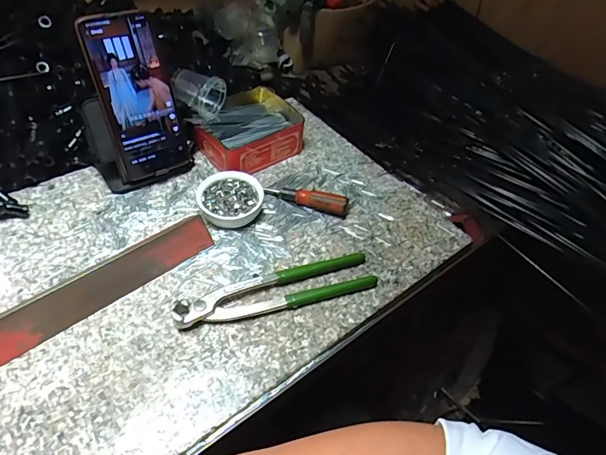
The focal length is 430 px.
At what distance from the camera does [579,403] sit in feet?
3.802

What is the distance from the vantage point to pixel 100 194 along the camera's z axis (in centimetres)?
49.5

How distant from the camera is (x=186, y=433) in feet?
1.089

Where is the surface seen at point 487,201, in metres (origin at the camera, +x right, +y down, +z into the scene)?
(0.226, -0.032, 0.523)

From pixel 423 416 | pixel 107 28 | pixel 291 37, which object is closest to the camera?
pixel 107 28

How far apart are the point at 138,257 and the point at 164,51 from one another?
0.362 m

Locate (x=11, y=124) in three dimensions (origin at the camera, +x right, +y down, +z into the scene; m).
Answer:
(-0.325, -0.114, 0.475)

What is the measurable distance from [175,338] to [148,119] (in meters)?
0.247

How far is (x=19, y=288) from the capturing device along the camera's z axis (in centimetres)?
40.5

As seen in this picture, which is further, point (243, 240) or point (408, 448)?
point (243, 240)

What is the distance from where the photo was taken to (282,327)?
400 mm

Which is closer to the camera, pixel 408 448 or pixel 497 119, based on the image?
pixel 408 448

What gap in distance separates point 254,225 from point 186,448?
0.236 meters

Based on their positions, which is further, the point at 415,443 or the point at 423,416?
the point at 423,416

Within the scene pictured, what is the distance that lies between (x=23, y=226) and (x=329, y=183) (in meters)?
0.348

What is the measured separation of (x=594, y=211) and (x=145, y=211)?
0.501 meters

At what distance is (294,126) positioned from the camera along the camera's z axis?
56.1 cm

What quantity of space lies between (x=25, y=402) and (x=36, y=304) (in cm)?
8.0

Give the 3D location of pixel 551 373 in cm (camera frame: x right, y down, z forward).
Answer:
(67.9, 39.7, 116.3)

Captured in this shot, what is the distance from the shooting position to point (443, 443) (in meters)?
0.305

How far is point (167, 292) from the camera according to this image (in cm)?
41.5

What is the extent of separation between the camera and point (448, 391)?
0.873 m

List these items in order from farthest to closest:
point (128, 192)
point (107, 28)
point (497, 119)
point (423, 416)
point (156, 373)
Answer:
point (423, 416), point (497, 119), point (128, 192), point (107, 28), point (156, 373)
